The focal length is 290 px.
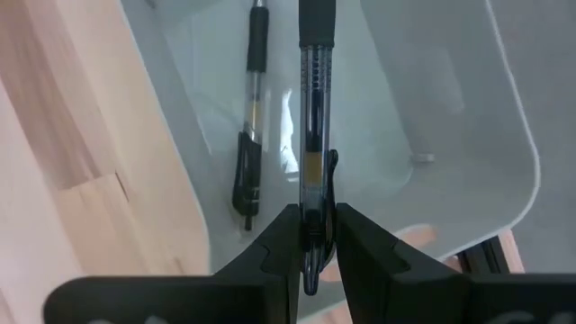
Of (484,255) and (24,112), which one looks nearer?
(24,112)

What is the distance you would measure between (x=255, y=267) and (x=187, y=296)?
0.027 m

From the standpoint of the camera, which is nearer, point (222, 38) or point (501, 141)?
point (501, 141)

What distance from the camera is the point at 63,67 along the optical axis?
0.170 meters

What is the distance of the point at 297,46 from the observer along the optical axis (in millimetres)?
186

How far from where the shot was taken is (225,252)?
0.183m

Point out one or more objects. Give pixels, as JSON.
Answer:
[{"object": "black-and-clear pen", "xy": [313, 135]}]

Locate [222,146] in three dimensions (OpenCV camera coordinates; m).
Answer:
(-0.041, -0.010, 0.181)

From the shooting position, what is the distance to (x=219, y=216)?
0.596 feet

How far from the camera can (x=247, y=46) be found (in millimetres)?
182

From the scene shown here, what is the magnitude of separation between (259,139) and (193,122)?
0.137ft

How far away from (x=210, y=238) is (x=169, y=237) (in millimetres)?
24

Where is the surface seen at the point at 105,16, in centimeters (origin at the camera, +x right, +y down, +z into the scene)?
(-11.0, -8.8, 17.3)

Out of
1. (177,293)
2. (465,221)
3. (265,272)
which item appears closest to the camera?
(177,293)

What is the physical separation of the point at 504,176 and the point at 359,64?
0.108m

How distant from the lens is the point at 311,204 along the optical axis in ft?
0.328

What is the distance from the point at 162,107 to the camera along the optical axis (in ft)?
0.582

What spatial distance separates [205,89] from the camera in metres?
0.179
